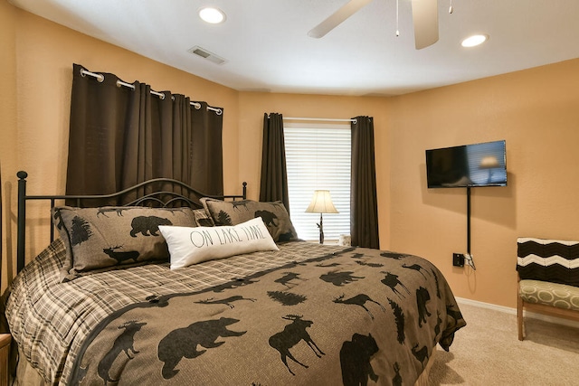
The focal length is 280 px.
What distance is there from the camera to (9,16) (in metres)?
1.84

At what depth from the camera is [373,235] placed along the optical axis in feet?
11.5

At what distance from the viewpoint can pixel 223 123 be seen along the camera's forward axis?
3309 mm

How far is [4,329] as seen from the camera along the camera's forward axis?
5.19 ft

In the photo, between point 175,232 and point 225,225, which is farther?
point 225,225

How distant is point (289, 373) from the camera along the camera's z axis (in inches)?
29.5

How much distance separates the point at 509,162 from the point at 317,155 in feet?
6.70

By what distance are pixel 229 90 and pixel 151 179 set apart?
149 cm

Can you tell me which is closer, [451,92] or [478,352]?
[478,352]

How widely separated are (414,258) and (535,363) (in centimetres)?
121

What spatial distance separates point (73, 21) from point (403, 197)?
3.64m

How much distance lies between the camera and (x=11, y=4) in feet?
6.09

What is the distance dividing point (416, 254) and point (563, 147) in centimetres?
178

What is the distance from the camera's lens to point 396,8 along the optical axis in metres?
1.88

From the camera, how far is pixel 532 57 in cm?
259

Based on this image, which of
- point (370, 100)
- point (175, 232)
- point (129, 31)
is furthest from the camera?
point (370, 100)

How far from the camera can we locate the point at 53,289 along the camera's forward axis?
134 cm

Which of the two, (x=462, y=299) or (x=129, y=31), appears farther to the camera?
(x=462, y=299)

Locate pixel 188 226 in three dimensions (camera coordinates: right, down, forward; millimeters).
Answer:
(-734, 244, 2070)

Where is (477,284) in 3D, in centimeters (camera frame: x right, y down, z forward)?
(207, 101, 314)

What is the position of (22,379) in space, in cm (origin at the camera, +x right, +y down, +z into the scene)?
(-123, 86, 131)

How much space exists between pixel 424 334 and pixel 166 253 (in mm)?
1580

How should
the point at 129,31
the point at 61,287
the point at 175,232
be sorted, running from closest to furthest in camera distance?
the point at 61,287
the point at 175,232
the point at 129,31
